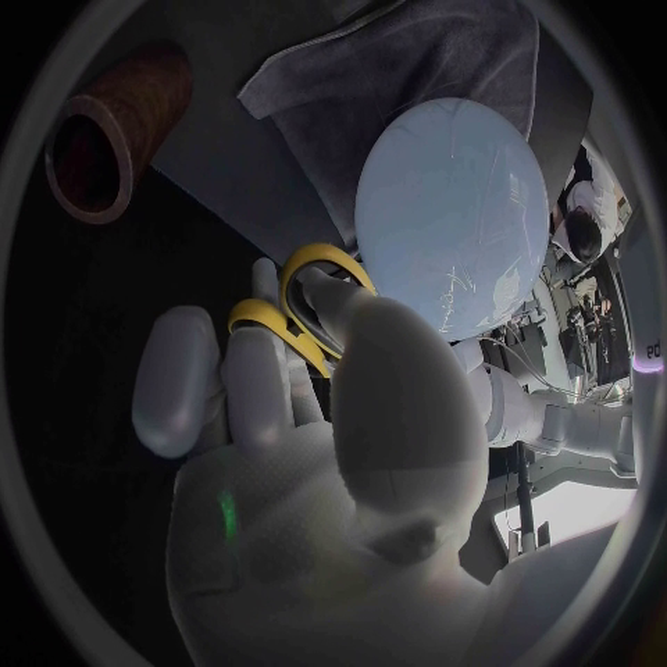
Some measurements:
The distance from the camera to the spot at <455, 175> comes out to 7.8cm.
Given the spot at <445, 248> and the spot at <273, 146>, the farther one from the lens is the spot at <273, 146>.
From the spot at <328, 138> to the spot at <455, 175> it is 14.2cm.
Of the spot at <271, 192> and the spot at <434, 179>, the more remote from the camera is the spot at <271, 192>.
distance from the spot at <273, 146> to the spot at <434, 179> is roughly 16.8cm
The camera is separated from the spot at <328, 138> by 15.8cm.
